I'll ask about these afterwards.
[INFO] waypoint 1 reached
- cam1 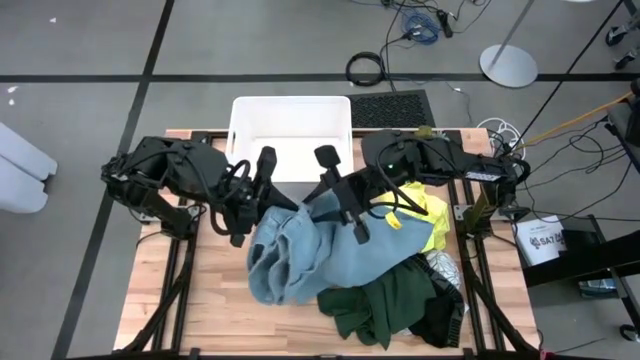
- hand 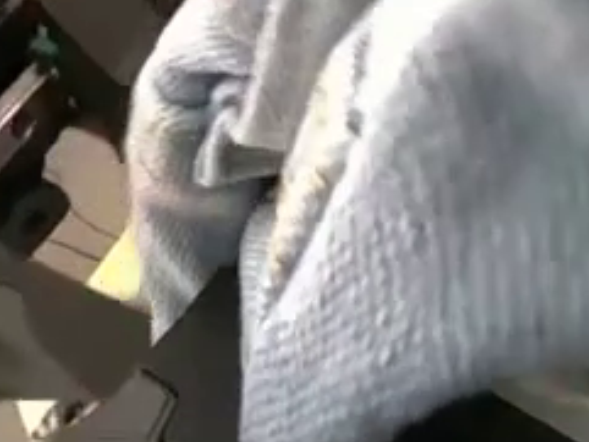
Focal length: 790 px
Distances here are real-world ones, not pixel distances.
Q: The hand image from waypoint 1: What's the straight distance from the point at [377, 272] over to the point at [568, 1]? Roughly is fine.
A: 3 centimeters
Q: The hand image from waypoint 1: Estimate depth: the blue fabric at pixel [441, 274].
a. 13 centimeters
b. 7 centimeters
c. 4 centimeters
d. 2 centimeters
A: b.
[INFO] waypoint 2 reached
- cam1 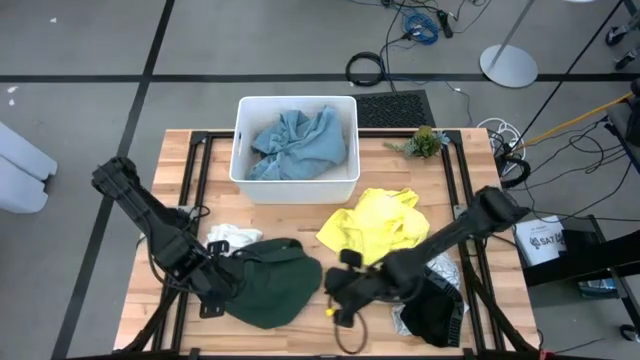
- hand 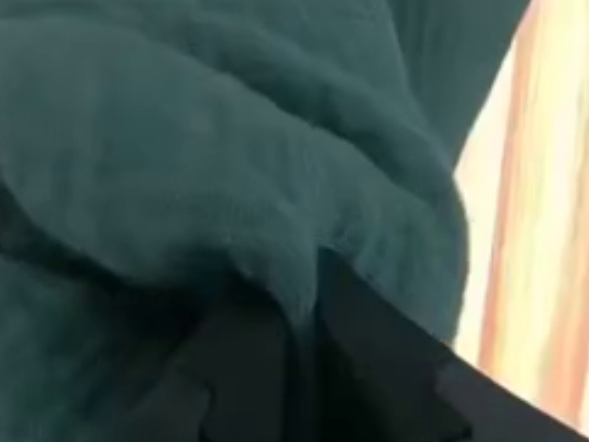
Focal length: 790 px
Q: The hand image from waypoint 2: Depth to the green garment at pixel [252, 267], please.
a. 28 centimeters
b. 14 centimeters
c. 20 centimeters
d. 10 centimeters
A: d.
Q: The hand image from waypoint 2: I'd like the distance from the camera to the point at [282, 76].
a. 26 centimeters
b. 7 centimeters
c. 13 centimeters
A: c.
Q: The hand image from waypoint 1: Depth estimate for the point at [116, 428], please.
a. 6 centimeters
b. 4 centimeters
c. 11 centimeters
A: a.
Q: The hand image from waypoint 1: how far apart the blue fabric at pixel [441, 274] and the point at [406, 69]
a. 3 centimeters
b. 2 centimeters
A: b.
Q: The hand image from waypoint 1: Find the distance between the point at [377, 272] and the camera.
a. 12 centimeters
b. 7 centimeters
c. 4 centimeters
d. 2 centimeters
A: b.
